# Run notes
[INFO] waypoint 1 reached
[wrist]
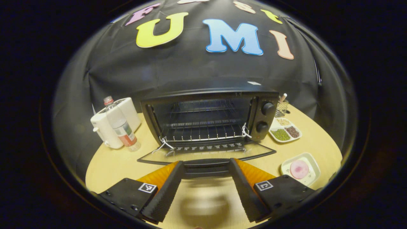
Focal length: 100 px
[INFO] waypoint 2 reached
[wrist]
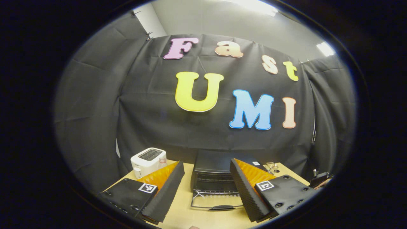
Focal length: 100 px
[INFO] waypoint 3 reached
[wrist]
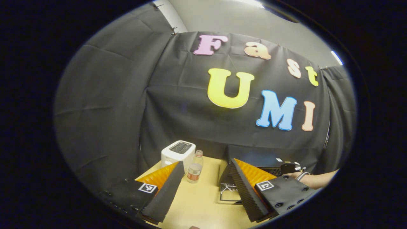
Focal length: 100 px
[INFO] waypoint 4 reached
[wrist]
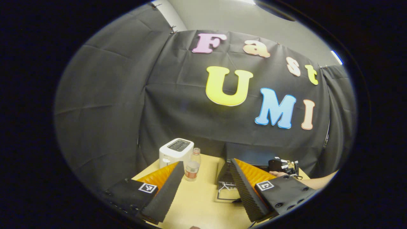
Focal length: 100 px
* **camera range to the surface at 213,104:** 74 centimeters
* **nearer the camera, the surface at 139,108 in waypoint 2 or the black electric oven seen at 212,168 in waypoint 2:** the black electric oven seen at 212,168 in waypoint 2
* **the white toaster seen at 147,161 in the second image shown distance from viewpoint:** 41 centimeters
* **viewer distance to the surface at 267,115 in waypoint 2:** 69 centimeters
